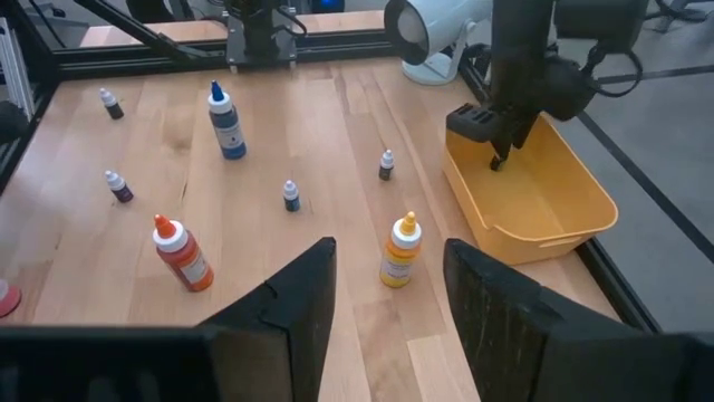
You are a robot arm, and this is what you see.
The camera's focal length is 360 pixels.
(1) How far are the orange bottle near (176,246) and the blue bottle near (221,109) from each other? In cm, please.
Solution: 20.2 cm.
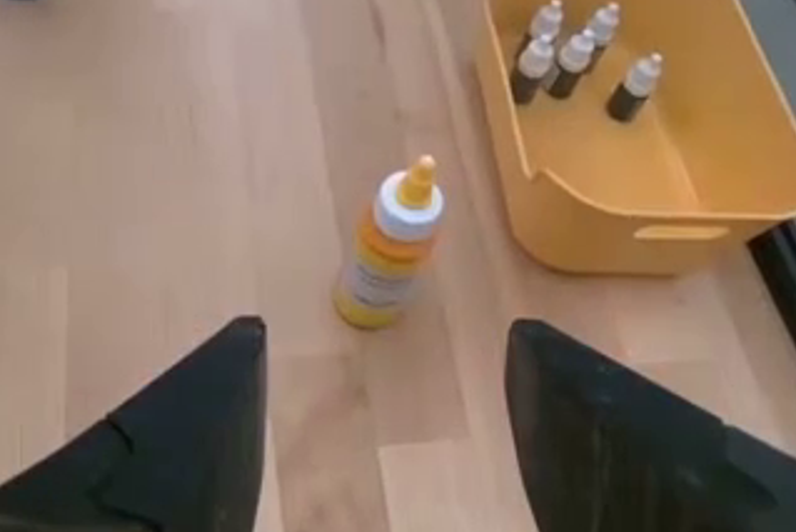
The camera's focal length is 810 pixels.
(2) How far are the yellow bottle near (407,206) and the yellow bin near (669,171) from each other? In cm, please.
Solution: 23.6 cm.
